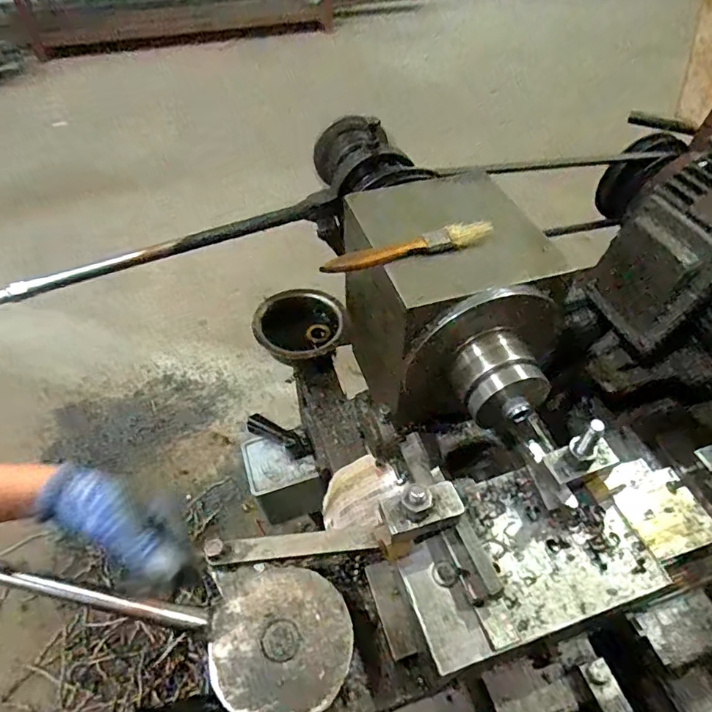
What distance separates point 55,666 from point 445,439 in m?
1.112

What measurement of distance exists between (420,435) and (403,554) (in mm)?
184

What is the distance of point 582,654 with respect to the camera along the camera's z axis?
1.240ft

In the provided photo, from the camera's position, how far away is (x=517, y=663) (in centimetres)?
37.5

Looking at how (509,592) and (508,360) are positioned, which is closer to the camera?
(509,592)

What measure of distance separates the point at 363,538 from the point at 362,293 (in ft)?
0.837

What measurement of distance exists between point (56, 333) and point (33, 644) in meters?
1.018

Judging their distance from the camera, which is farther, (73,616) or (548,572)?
(73,616)

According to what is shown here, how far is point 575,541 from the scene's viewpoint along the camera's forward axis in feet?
1.237

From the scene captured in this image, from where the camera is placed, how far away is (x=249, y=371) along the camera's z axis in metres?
1.690

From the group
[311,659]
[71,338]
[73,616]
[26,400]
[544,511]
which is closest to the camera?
[311,659]

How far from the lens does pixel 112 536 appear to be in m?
0.396

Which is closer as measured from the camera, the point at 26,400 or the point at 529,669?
the point at 529,669

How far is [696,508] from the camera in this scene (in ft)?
1.424

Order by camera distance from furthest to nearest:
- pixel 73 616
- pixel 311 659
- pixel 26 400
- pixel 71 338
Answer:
pixel 71 338 → pixel 26 400 → pixel 73 616 → pixel 311 659

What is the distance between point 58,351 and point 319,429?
1.455 m

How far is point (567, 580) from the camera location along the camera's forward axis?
35.9cm

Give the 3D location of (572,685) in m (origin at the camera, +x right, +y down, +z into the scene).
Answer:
(0.154, 0.234, 0.365)

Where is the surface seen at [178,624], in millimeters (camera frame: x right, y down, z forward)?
(-131, 199, 380)

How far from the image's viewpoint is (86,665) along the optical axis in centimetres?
111.8

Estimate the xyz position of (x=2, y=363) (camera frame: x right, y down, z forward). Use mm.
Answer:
(-1176, 26, 1709)

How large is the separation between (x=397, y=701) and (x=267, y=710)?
9.2cm

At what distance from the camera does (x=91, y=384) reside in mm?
1628
